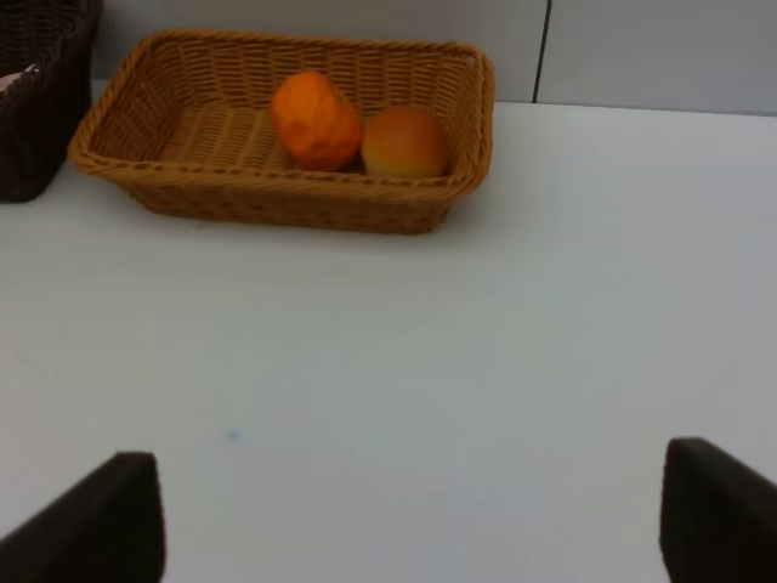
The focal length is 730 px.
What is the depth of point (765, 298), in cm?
45.3
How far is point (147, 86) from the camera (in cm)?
55.9
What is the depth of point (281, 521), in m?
0.359
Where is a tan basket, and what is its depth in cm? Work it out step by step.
Location: (291, 201)
Endpoints: (82, 121), (492, 141)
Size in pixels = √((492 − 82)² + (141 − 121)²) = 410 px
Physical size ≈ 27.5 cm
Depth = focal length × physical size ÷ size in pixels = 730 × 27.5 ÷ 410 = 49.0 cm
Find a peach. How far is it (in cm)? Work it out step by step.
Location: (404, 143)
Endpoints: (362, 141), (447, 141)
Size in pixels = 447 − 362 = 85 px
Physical size ≈ 5.9 cm
Depth = focal length × physical size ÷ size in pixels = 730 × 5.9 ÷ 85 = 50.7 cm
